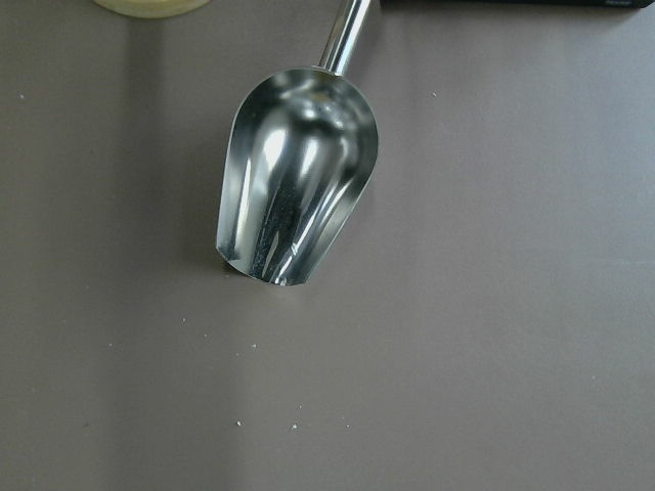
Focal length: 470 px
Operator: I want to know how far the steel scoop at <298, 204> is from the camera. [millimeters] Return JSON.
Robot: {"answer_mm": 324}
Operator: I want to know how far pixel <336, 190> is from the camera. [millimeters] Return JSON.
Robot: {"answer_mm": 324}
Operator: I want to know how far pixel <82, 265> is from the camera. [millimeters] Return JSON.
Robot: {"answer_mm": 337}
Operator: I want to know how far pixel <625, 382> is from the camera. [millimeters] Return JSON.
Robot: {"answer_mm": 349}
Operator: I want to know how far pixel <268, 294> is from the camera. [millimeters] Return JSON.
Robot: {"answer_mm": 342}
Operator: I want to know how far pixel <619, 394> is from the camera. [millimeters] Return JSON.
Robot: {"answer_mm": 348}
